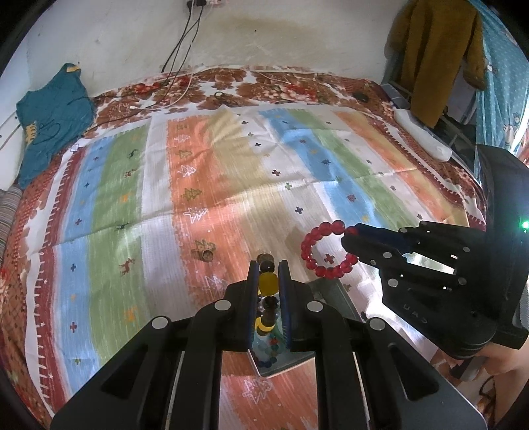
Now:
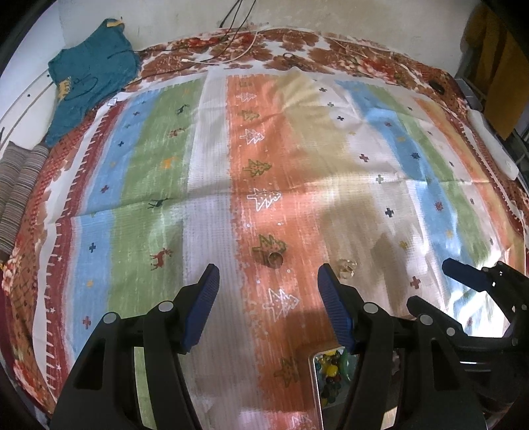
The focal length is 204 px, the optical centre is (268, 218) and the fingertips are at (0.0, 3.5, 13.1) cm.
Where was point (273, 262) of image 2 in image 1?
[207, 258]
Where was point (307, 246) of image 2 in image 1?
[231, 244]
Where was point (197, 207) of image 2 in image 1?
[149, 226]
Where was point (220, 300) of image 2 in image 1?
[171, 289]
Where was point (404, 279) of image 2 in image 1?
[318, 257]
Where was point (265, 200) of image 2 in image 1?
[197, 214]
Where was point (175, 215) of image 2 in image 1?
[134, 233]
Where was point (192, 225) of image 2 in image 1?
[147, 239]
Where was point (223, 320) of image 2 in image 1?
[174, 303]
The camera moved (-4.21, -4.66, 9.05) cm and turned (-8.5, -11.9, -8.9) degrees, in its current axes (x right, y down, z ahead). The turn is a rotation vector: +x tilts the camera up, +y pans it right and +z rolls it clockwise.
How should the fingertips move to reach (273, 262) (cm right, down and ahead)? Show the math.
Same point in image 1: (207, 258)
Lens distortion: small
Without the rotation = (207, 258) rotated by (8.5, 11.9, 8.9) degrees = (249, 220)
Shift in y = 220 - 262 = -42 px
Pixels from centre = 220 - 218 = 2 px
Depth = (focal length * move down - pixels from centre * move ahead) / shift = (204 * (-4.66) - 2 * 9.05) / (-42) = (-950.64 - 18.1) / (-42) = -968.74 / (-42) = 23.1 cm
Right of the camera: about 0.6 cm
Down from the camera: about 5.2 cm
Offset = (right, down, depth) - fingertips = (0.6, 5.2, 23.1) - (0.0, 3.5, 13.1) = (0.6, 1.7, 10.0) cm
If I closed now, would that point be between the fingertips? no
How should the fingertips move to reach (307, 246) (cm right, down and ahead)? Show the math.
Same point in image 1: (231, 244)
Lens distortion: small
Without the rotation = (231, 244) rotated by (8.5, 11.9, 8.9) degrees = (273, 211)
Shift in y = 211 - 246 = -35 px
Pixels from centre = 211 - 218 = -7 px
Depth = (focal length * move down - pixels from centre * move ahead) / shift = (204 * (-4.66) - (-7) * 9.05) / (-35) = (-950.64 - (-63.35)) / (-35) = -887.29 / (-35) = 25.4 cm
Right of the camera: about 5.1 cm
Down from the camera: about 3.6 cm
Offset = (right, down, depth) - fingertips = (5.1, 3.6, 25.4) - (0.0, 3.5, 13.1) = (5.1, 0.1, 12.3) cm
If I closed now, would that point be between the fingertips? no
